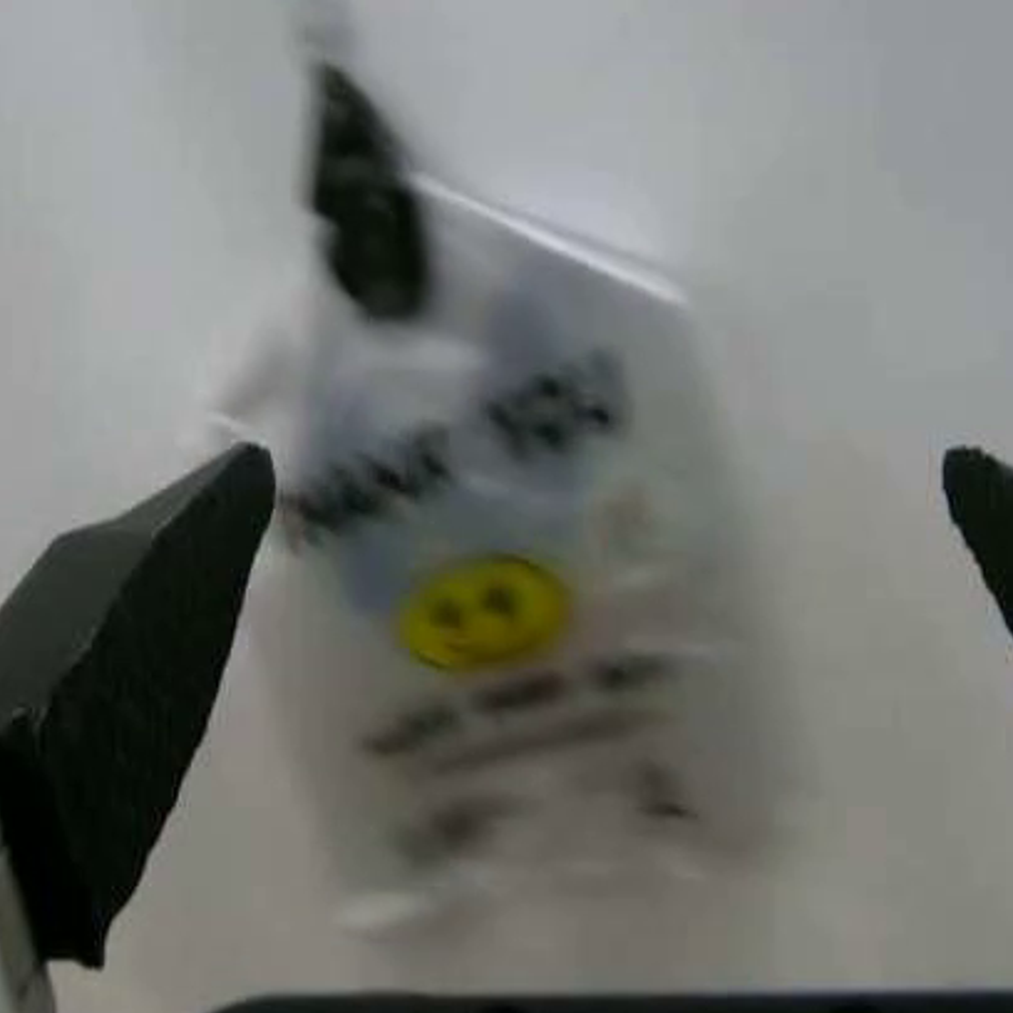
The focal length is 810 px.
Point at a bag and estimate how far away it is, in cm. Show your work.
Pixel: (505, 574)
Edge pixels: (214, 421), (693, 332)
Apparent span = √((693 − 214)² + (421 − 332)²) = 487 px
Actual span ≈ 31.0 cm
Distance from the camera = focal length × actual span ÷ apparent span = 810 × 31.0 ÷ 487 = 51.6 cm
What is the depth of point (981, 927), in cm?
50.1
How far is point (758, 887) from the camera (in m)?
0.533
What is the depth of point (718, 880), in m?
0.538
